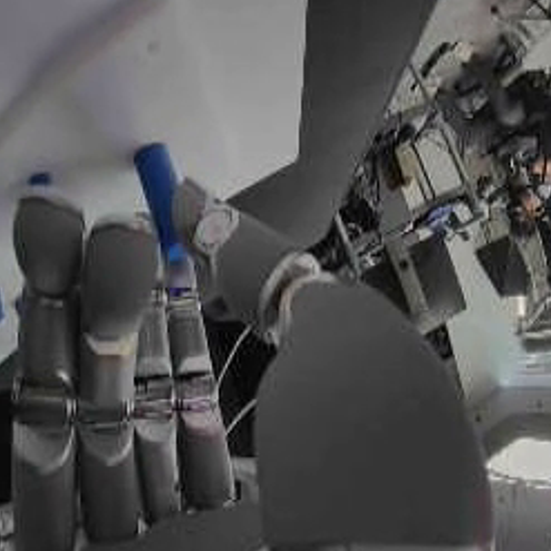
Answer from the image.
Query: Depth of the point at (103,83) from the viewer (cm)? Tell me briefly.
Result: Estimated at 8.5 centimetres.
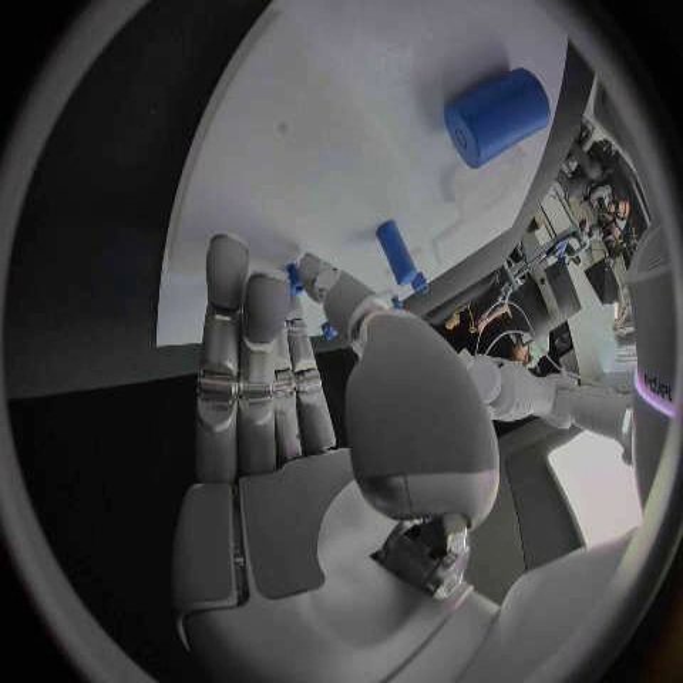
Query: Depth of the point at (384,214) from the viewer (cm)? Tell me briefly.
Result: Estimated at 13.4 centimetres.
